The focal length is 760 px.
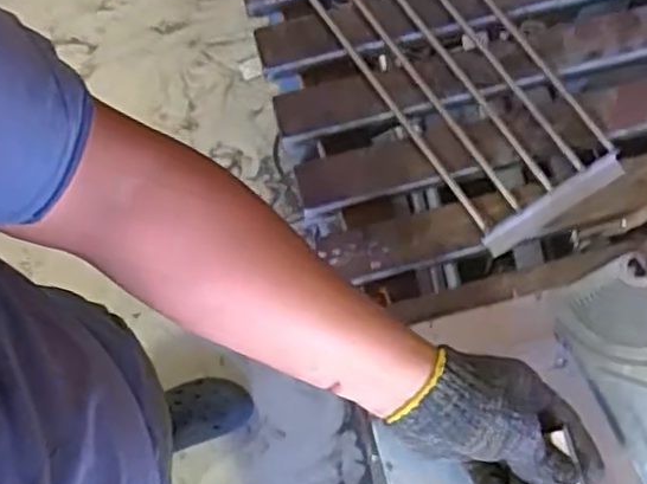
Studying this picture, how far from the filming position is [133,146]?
46.1 centimetres

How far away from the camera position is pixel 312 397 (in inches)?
58.02

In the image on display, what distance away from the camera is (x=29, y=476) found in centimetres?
36.0

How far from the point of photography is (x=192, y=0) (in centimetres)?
179.3

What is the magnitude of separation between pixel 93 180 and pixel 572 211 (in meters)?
0.43

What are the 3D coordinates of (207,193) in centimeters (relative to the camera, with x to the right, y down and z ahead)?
(-7.2, -3.0, 48.3)

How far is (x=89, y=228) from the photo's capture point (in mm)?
461

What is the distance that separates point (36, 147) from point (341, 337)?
0.22 m

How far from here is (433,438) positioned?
1.675 ft

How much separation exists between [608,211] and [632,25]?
7.75 inches

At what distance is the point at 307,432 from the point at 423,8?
3.030 ft

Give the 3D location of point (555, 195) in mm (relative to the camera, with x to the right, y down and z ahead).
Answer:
(207, -40, 672)

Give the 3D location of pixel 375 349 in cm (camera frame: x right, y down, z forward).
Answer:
(3.5, 7.2, 50.0)

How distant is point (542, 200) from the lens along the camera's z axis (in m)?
0.67

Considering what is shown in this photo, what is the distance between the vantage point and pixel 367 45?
2.457 ft

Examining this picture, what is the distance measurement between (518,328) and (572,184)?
0.14m

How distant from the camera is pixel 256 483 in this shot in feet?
4.72

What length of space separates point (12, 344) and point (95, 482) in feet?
0.28
